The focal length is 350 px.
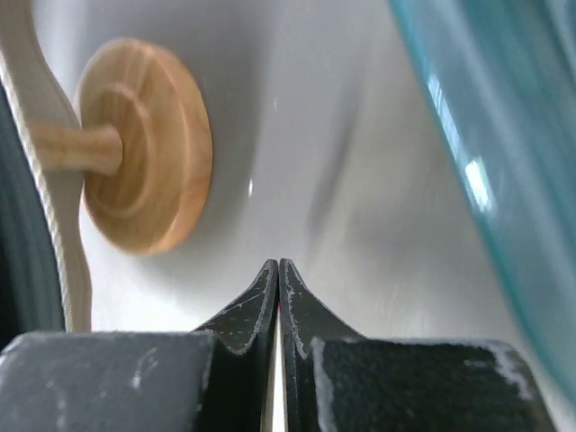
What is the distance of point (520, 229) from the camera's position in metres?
0.133

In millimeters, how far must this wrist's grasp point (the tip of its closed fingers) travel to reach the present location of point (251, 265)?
76

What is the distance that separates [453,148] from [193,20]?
0.600ft

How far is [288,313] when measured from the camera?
89 millimetres

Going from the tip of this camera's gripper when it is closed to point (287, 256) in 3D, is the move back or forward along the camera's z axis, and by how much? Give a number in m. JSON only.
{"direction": "forward", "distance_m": 0.056}

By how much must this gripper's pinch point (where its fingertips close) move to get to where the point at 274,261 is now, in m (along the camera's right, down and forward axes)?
(-0.002, -0.004, -0.011)

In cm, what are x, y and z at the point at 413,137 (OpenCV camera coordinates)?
(5.6, -3.6, 15.6)

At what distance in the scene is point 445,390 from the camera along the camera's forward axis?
0.031 m

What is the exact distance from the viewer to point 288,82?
0.190 meters

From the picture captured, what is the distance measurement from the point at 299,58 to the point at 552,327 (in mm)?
165

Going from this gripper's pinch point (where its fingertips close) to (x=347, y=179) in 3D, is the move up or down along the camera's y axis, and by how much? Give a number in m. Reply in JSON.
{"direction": "up", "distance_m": 0.040}

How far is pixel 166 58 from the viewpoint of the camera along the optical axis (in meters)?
0.221

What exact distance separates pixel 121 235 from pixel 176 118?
0.310 ft

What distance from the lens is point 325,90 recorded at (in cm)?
17.8

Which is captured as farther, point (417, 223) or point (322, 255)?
point (322, 255)

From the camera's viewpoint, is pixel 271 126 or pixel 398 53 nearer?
pixel 398 53

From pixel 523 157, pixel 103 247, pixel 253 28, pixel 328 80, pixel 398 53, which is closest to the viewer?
pixel 523 157

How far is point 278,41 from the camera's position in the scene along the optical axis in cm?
19.1

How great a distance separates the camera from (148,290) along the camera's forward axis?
0.294 m

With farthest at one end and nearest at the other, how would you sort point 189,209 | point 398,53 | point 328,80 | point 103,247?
1. point 103,247
2. point 189,209
3. point 328,80
4. point 398,53

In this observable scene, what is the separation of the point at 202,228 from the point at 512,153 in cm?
18.6

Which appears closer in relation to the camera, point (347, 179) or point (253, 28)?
point (347, 179)

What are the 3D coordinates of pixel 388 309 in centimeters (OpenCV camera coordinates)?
(5.0, 4.4, 17.4)

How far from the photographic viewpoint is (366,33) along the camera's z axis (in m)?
0.162

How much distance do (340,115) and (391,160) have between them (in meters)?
0.035

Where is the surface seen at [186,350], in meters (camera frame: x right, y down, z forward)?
(-0.009, 0.012, 0.033)

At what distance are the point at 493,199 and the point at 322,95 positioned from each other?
9.4 centimetres
